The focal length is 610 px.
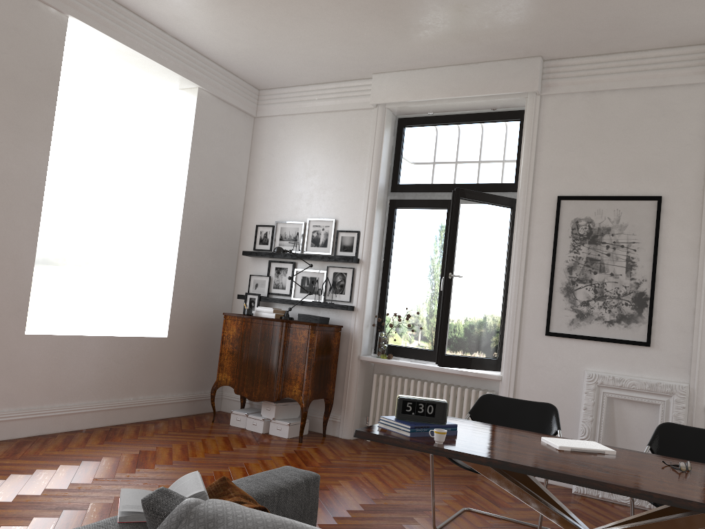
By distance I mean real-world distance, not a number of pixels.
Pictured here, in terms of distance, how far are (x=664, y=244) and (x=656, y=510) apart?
300 centimetres

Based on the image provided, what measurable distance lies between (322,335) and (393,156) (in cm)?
223

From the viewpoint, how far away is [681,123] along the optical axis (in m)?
5.36

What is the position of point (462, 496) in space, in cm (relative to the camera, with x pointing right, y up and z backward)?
(87, -173, -485)

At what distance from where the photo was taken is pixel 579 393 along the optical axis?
18.1 ft

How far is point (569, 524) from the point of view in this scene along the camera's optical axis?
119 inches

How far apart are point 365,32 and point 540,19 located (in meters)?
1.59

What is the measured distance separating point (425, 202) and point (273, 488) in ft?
15.7

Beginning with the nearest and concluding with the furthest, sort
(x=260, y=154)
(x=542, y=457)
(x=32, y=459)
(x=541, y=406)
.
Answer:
(x=542, y=457)
(x=541, y=406)
(x=32, y=459)
(x=260, y=154)

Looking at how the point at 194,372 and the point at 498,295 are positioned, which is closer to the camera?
the point at 498,295

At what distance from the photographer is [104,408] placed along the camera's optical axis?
592 cm

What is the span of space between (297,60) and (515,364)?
3907mm

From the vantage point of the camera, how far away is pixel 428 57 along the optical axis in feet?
20.2

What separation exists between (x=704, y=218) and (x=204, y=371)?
17.6ft

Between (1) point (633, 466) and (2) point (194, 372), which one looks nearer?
(1) point (633, 466)

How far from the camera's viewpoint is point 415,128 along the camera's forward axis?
22.6 feet

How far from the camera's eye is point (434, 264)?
661 centimetres

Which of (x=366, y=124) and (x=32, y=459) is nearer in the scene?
(x=32, y=459)

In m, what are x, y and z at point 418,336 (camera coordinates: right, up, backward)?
(0.72, -0.64, -6.61)

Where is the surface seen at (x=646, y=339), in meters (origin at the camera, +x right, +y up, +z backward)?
(2.55, -0.53, -5.28)

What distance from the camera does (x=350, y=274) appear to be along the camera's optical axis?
6738mm

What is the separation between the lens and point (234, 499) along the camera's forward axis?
1.95 m

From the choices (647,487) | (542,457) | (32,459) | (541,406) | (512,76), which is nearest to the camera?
(647,487)
